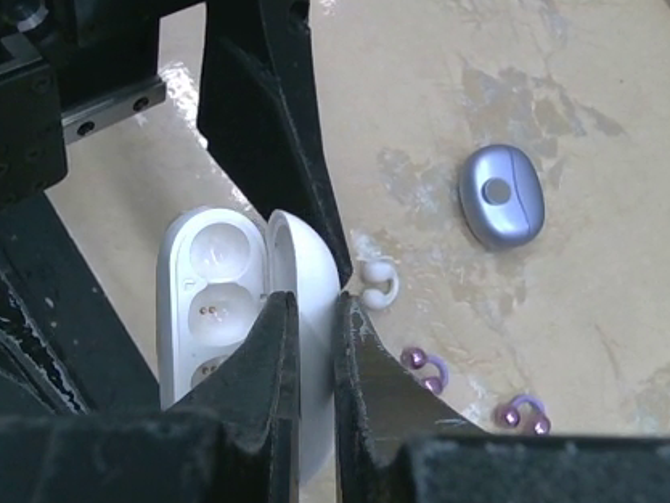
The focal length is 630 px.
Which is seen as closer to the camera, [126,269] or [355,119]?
[126,269]

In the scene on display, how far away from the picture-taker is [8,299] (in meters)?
0.13

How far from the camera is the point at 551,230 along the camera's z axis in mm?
400

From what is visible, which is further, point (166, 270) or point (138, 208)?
point (138, 208)

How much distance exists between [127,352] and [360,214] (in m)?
0.15

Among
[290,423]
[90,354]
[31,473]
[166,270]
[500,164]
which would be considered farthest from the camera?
[500,164]

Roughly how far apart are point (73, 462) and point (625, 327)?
412 millimetres

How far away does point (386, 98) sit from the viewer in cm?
40.0

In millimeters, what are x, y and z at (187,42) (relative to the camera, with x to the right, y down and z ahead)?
(-92, -129, 386)

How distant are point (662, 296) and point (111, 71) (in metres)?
0.36

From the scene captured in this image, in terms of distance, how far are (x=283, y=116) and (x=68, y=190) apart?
234 millimetres

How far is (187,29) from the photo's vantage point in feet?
1.27

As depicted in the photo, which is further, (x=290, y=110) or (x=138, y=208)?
(x=138, y=208)

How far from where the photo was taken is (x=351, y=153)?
1.274 feet

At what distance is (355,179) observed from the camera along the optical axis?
38.6 centimetres

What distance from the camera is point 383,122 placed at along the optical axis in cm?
39.6

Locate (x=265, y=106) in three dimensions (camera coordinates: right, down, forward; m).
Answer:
(-0.019, -0.039, 0.168)

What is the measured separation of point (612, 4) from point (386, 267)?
26.2 cm

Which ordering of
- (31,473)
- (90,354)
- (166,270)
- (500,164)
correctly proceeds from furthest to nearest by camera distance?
(500,164) > (90,354) > (166,270) > (31,473)

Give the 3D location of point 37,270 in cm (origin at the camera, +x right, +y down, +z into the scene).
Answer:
(-16.3, 1.1, 34.3)

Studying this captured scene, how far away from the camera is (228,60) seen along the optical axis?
0.17m

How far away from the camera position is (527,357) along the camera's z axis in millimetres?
380

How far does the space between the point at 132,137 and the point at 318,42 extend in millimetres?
132
